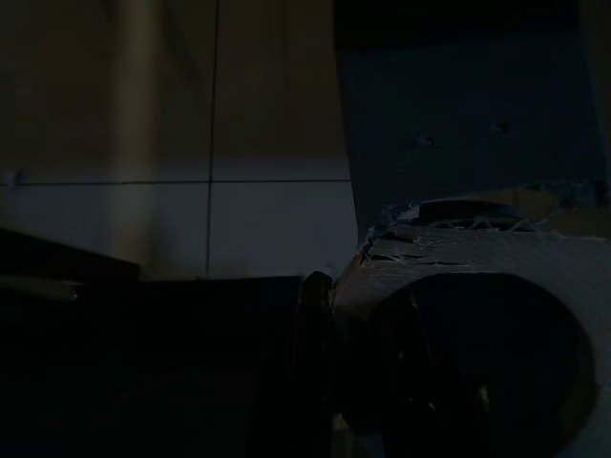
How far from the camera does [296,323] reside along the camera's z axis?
0.261ft

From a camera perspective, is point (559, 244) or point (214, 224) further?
point (214, 224)

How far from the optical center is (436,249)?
0.072 meters

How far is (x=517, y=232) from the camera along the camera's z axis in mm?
68

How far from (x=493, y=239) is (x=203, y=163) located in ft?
2.184

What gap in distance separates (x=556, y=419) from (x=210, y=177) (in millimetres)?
647

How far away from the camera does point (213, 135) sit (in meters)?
0.697

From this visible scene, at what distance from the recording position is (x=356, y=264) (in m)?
0.081

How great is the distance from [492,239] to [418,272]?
15 mm

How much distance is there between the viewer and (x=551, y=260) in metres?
0.074

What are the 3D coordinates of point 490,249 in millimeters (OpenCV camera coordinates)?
(33, 4, 72)

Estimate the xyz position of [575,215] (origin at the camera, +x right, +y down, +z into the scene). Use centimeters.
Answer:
(4.7, -0.2, 6.8)

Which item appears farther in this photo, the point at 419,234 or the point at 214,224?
the point at 214,224

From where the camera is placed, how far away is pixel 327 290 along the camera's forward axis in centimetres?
8.7

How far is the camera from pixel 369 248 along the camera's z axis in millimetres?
75

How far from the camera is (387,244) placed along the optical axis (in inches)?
2.86

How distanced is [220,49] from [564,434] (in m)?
0.797

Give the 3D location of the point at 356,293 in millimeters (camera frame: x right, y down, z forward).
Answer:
(10, 14, 82)

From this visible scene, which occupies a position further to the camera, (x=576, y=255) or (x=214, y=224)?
(x=214, y=224)

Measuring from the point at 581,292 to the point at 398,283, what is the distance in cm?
4.0
